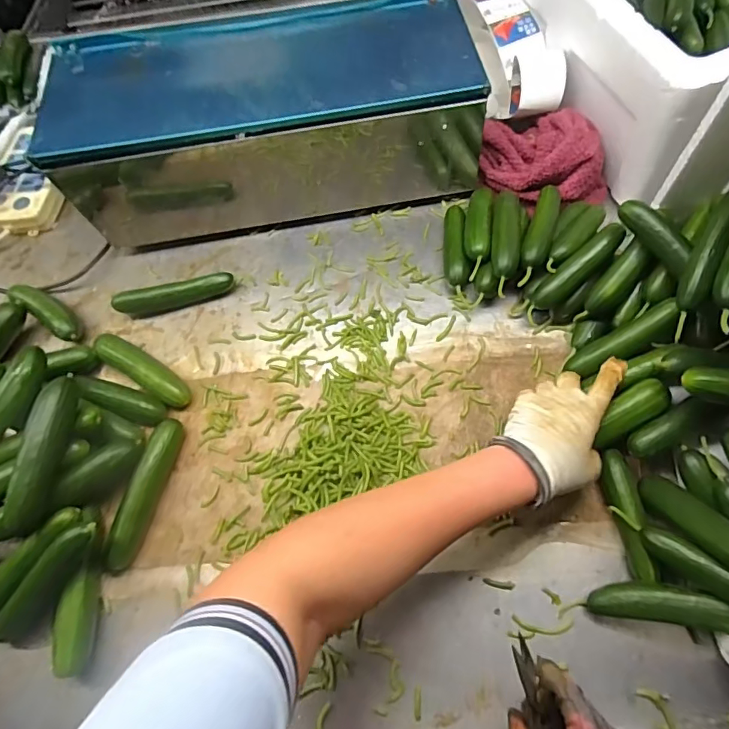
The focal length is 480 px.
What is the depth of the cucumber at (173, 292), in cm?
58.8
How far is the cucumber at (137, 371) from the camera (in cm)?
53.9
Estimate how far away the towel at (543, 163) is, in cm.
61.3
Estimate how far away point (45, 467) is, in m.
0.43
